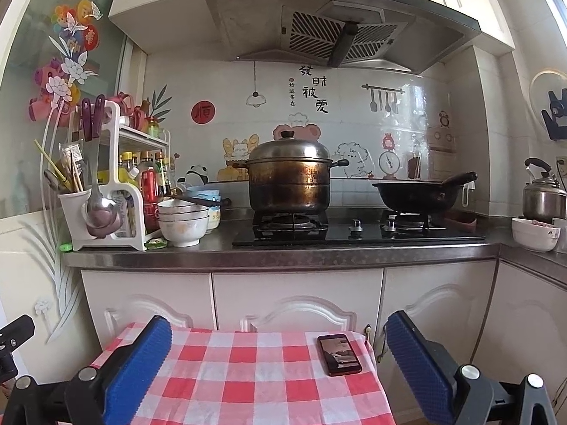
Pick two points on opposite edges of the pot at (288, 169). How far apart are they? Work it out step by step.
Physical size ≈ 26.9 cm
Edge pixels: (248, 158), (329, 198)
Size in pixels = √((329 − 248)² + (198 − 158)²) = 90 px
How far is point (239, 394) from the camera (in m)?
0.411
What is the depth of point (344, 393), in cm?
40.4
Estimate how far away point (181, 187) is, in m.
1.078
